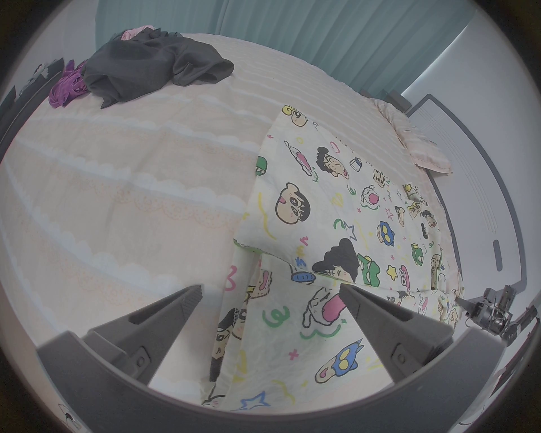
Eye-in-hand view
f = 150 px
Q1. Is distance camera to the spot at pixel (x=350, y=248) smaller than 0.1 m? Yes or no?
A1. No.

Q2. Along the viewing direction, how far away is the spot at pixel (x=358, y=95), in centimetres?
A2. 72.5 cm.

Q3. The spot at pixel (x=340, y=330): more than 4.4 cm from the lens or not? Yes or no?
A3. Yes.

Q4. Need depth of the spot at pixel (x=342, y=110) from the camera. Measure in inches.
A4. 14.4 in.

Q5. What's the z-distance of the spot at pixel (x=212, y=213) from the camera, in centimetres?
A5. 11.8 cm.

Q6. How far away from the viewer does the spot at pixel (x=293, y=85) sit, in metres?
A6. 0.316 m.

